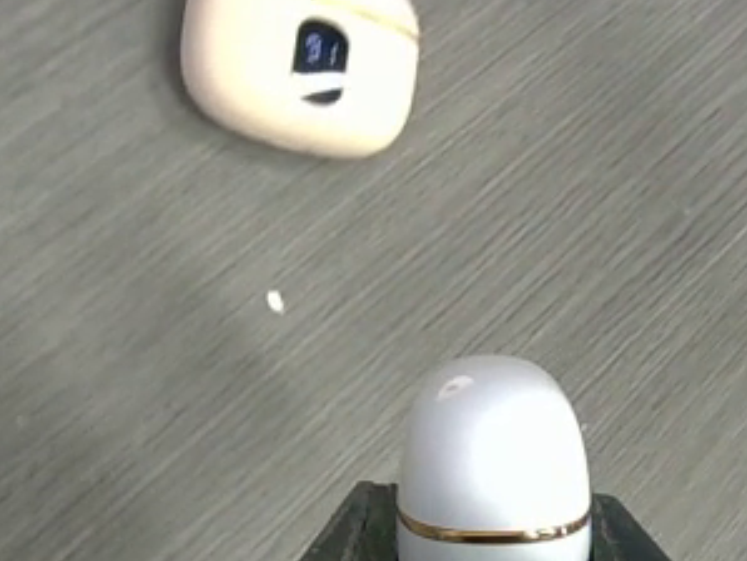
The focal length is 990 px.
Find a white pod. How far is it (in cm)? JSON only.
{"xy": [495, 469], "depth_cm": 11.1}
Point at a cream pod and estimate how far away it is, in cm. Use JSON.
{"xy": [299, 41], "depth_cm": 21.1}
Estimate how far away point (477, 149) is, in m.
0.263
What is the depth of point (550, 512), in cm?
11.2
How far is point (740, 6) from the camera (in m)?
0.314
